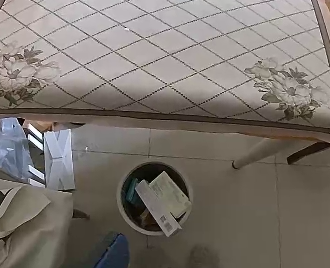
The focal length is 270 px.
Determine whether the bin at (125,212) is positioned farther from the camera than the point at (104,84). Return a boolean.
true

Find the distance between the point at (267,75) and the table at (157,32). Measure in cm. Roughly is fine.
23 cm

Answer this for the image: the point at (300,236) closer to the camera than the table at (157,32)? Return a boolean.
false

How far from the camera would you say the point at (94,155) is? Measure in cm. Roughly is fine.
113 cm

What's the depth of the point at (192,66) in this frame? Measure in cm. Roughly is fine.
48 cm

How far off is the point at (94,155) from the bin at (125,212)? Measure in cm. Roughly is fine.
39 cm

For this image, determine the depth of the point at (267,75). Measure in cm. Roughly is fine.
49 cm

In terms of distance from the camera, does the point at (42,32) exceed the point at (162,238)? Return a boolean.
false

